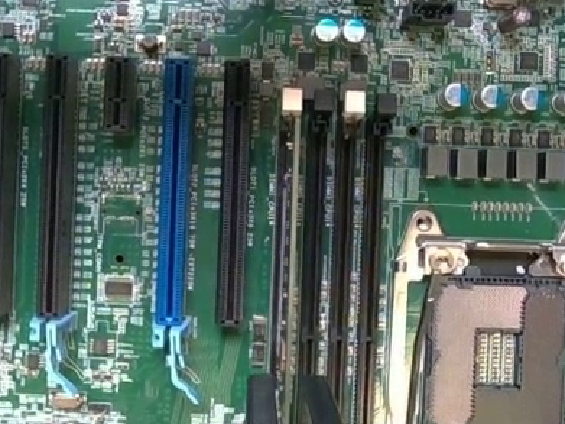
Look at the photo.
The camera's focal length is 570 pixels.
Input: Can the camera see the ram right now? Write 1 for yes and 0 for no.
Output: 1
Input: Does the open CPU socket lie beyond 10 cm of the camera? Write 1 for yes and 0 for no.
Output: 1
Input: The spot at (283, 203) — depth?
Output: About 20.1 cm.
